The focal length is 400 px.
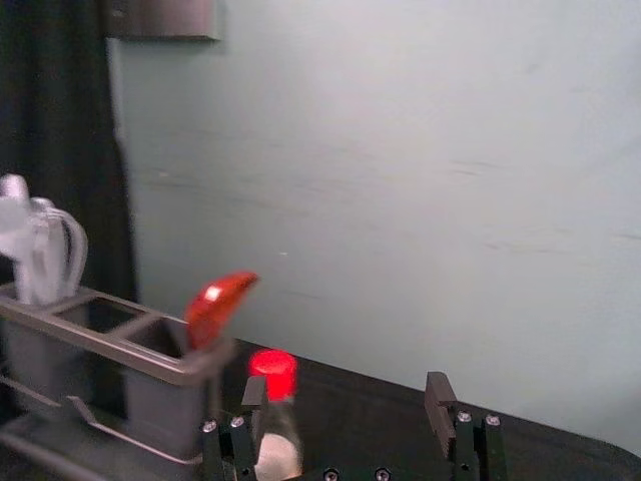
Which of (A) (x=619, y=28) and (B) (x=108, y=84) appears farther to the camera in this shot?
(B) (x=108, y=84)

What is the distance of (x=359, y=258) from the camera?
2.747 feet

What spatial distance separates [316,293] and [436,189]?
0.345 metres

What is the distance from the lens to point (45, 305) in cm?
33.9

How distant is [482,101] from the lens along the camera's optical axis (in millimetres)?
677

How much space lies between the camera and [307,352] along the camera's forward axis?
943mm

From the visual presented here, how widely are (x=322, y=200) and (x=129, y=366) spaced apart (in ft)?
1.942

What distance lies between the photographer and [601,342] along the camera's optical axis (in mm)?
711

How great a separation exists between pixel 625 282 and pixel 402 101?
50.1 cm

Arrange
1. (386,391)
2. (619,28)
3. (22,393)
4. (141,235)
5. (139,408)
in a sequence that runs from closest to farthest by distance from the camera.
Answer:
(139,408) → (22,393) → (386,391) → (619,28) → (141,235)

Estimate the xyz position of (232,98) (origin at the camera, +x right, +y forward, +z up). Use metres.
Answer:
(-0.186, 0.838, 0.304)

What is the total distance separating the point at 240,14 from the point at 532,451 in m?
0.870

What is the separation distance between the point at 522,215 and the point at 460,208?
107mm

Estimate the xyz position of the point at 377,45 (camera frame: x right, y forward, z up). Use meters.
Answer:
(0.103, 0.712, 0.356)

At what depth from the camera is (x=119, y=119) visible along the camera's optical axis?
3.081 feet

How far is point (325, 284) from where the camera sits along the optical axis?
0.880 m

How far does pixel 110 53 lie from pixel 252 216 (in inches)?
19.35

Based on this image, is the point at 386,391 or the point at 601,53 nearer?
the point at 386,391

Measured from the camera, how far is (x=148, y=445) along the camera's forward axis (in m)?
0.314

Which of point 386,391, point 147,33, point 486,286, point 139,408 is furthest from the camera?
point 147,33

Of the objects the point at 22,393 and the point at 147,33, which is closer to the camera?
the point at 22,393

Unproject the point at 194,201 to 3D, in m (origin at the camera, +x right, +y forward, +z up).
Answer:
(-0.298, 0.939, 0.094)

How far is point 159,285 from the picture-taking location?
3.435 ft
